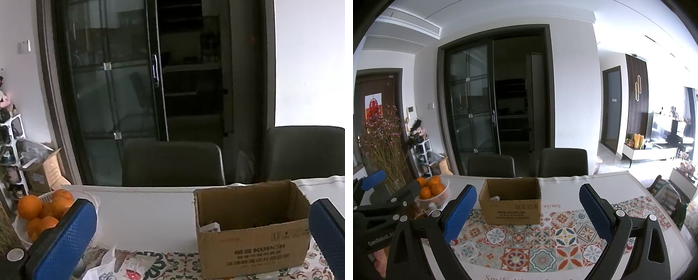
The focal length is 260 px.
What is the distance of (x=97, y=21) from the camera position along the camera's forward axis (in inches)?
62.34

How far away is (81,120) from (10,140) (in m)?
0.602

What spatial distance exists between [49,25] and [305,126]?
173.2 cm

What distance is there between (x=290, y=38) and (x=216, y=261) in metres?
1.392

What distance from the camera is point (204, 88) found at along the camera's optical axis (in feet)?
6.454

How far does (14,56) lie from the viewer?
1632 millimetres

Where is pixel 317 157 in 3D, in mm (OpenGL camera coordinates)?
(592, -78, -931)

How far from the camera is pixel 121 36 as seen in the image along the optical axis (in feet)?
5.263

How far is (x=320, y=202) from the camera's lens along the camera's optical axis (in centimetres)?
9.6

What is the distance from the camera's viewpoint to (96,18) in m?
1.575

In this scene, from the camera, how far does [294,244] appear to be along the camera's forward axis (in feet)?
1.462

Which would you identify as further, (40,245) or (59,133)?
(59,133)

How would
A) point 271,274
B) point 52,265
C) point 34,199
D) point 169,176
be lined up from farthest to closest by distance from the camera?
point 169,176 → point 34,199 → point 271,274 → point 52,265

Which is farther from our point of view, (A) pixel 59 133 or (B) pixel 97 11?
(A) pixel 59 133

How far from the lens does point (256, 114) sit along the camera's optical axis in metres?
1.790

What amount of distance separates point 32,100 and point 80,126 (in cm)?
43.9

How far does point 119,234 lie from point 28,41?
160.6cm

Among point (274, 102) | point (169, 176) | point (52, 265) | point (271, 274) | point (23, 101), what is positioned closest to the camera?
point (52, 265)

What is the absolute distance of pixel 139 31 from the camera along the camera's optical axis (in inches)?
62.07

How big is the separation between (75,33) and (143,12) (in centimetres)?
51.9

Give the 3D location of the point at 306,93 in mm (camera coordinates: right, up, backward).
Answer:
(860, 294, -1481)

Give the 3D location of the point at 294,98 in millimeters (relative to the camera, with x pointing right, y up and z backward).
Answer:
(785, 267, -1504)

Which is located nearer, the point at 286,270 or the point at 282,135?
the point at 286,270
